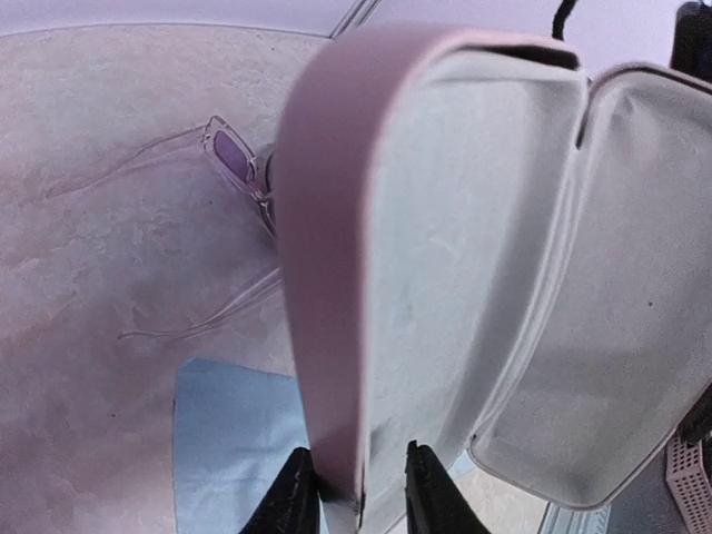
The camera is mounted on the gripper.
The point at <119, 117> lies at roughly 11.0 in from the camera.
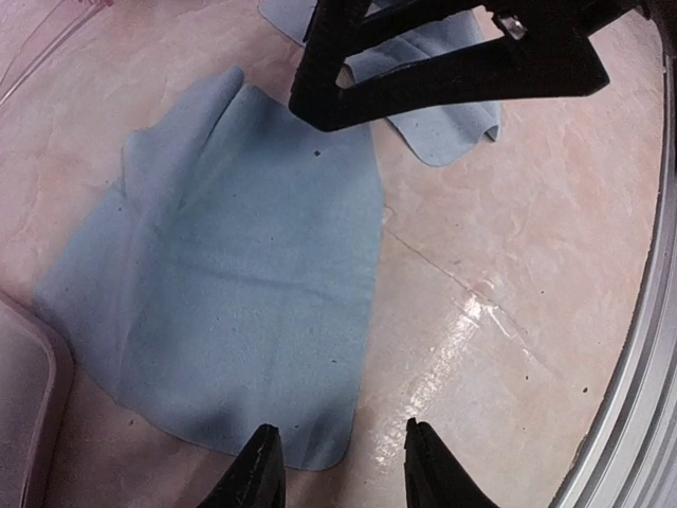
The point at <275, 261> lies at roughly 5.1 in from the camera.
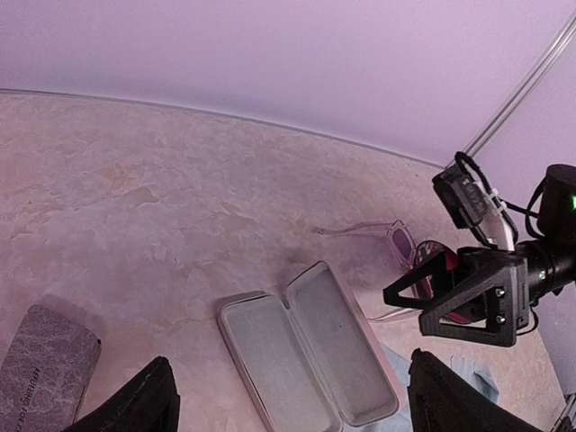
The point at <211, 363> lies at roughly 10.4 in from the camera.
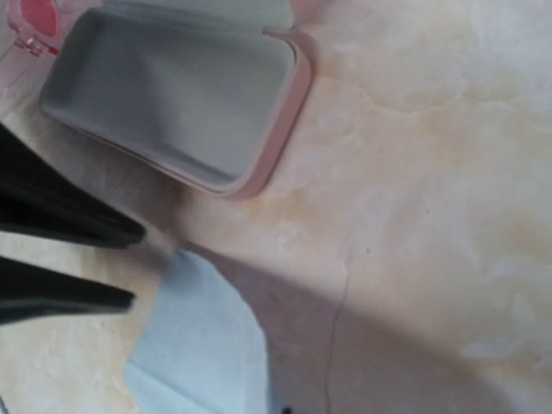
The point at <224, 94> lies at roughly 7.5 in from the camera.
